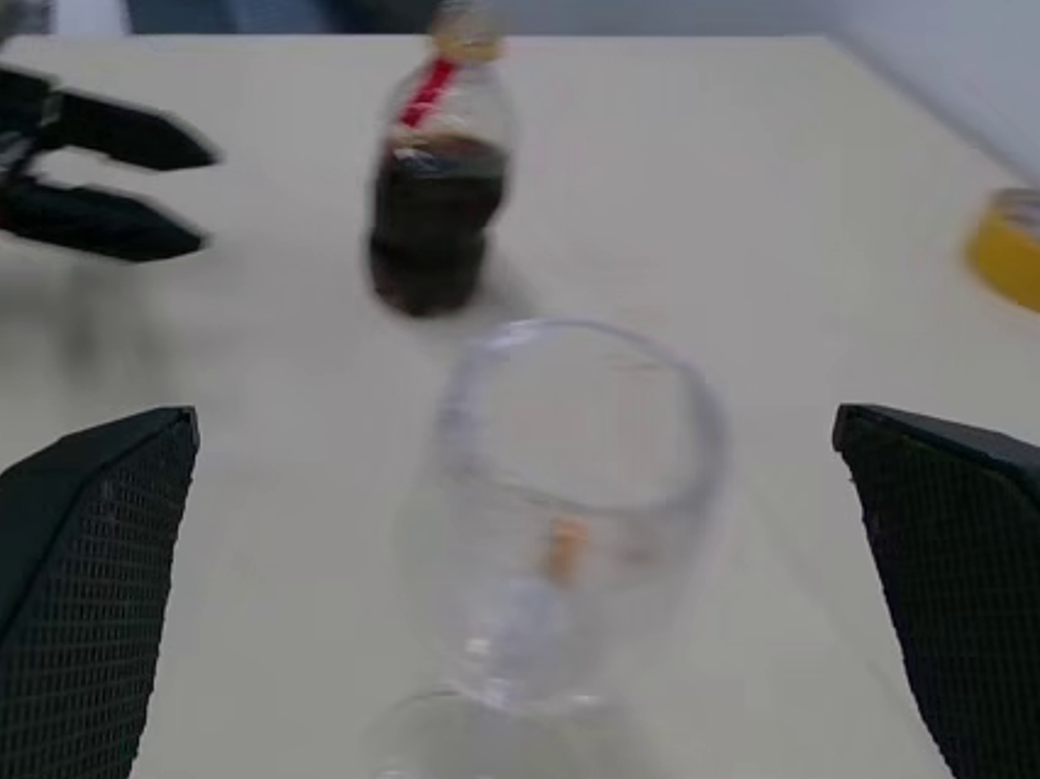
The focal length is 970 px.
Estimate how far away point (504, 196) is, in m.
0.457
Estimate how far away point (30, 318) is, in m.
0.448
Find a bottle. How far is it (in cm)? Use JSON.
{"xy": [440, 186], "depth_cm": 43.7}
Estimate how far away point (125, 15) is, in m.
0.973
